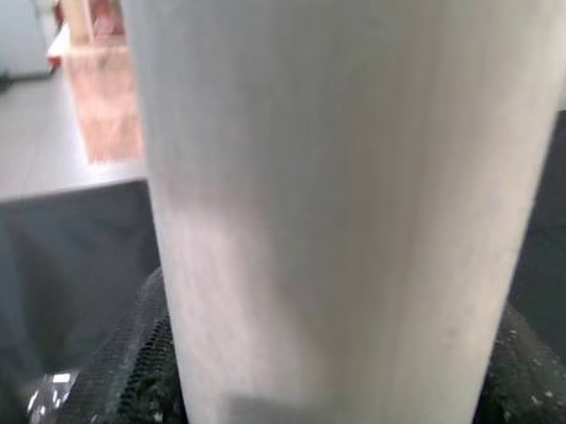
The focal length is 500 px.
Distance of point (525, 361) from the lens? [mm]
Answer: Roughly 65 millimetres.
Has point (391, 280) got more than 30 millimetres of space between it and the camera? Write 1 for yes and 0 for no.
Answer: 1
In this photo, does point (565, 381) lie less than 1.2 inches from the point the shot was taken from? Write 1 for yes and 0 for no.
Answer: 0
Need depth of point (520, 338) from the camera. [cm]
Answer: Roughly 6.8 centimetres.
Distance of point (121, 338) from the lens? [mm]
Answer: Roughly 67 millimetres.
